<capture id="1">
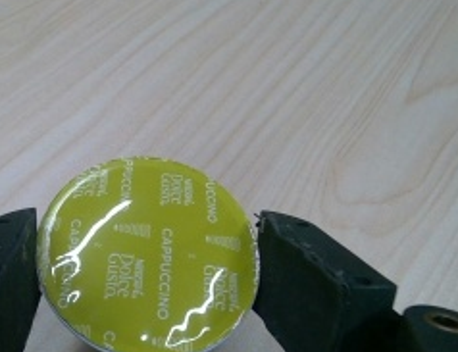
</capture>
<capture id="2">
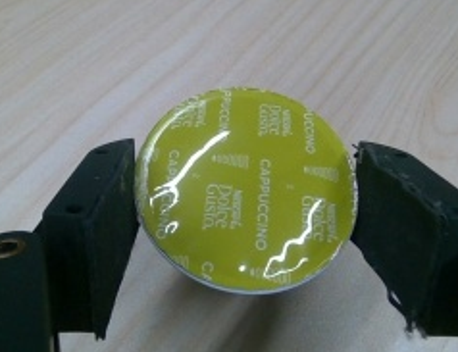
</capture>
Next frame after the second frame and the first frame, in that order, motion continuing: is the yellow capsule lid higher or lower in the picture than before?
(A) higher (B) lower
(B) lower
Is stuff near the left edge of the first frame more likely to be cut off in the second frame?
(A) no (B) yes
(A) no
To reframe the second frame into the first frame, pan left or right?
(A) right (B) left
(A) right
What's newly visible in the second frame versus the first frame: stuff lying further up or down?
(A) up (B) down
(B) down
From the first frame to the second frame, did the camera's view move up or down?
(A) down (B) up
(A) down
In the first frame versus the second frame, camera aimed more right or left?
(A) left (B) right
(B) right
